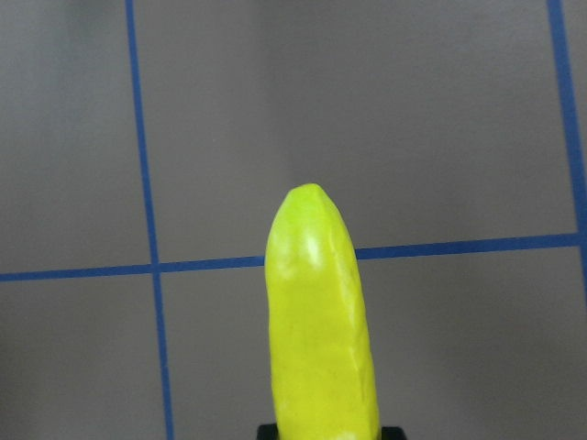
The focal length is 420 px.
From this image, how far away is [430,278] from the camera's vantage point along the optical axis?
1.172 feet

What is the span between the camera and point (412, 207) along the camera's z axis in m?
0.363

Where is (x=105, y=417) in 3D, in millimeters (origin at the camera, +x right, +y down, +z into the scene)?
(-214, 226, 478)

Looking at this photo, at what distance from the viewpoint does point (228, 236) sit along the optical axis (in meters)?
0.423

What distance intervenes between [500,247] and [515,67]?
0.144 m

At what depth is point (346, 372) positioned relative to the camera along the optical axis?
0.442ft

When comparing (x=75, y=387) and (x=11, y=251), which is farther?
(x=11, y=251)

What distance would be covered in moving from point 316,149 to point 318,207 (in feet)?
0.819

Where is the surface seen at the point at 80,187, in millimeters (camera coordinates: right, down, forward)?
(-247, -36, 490)

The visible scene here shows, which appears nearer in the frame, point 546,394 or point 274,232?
point 274,232

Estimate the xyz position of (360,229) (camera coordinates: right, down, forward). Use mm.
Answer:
(60, 10, 378)

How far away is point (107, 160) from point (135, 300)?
15.9 centimetres

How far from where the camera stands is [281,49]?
0.404 m

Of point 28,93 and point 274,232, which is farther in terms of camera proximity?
point 28,93

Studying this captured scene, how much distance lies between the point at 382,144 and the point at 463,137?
0.067 metres

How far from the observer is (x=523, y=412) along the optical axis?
0.333 meters

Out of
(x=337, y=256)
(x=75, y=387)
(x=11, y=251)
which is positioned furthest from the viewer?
(x=11, y=251)

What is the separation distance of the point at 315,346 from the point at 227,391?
32.4cm

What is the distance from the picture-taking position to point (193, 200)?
43.7 cm

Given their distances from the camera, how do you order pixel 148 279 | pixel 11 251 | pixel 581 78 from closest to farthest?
1. pixel 581 78
2. pixel 148 279
3. pixel 11 251

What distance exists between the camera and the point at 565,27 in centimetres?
32.3

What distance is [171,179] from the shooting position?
0.447m

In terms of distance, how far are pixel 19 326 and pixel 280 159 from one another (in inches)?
15.67
